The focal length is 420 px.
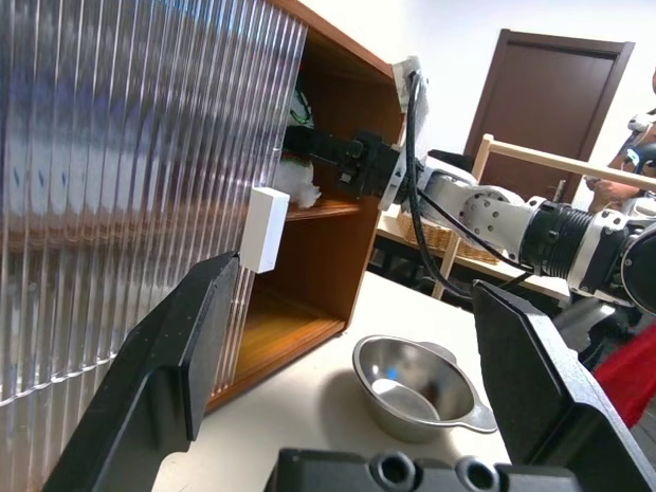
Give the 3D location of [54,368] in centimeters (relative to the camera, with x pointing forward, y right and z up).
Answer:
(20.8, -13.8, -6.2)

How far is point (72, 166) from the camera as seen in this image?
18.5 cm

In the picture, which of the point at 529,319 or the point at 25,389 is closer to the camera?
the point at 529,319

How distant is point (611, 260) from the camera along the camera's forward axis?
0.304m

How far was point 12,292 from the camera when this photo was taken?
179 mm

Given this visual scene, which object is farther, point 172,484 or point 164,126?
point 172,484

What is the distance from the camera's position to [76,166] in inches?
7.33

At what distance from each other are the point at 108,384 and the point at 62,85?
0.509ft

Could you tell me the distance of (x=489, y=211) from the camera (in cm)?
36.6

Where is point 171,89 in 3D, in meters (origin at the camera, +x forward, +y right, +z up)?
(0.213, -0.080, 0.081)

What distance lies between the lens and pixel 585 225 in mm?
316

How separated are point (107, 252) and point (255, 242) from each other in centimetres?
10.3

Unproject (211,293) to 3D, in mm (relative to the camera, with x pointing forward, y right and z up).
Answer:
(84, -24, -10)

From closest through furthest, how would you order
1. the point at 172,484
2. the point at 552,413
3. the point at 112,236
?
the point at 552,413, the point at 112,236, the point at 172,484

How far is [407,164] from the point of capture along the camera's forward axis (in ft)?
1.195

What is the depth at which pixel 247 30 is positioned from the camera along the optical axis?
0.243 meters

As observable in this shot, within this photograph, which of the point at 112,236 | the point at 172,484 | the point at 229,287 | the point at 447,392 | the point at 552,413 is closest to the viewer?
the point at 552,413

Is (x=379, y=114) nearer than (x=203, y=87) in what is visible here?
No

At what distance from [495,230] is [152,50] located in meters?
0.295

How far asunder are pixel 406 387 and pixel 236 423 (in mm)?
192

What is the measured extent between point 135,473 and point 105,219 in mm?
167

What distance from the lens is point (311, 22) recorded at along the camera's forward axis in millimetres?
278

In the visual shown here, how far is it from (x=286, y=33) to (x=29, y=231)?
7.58 inches
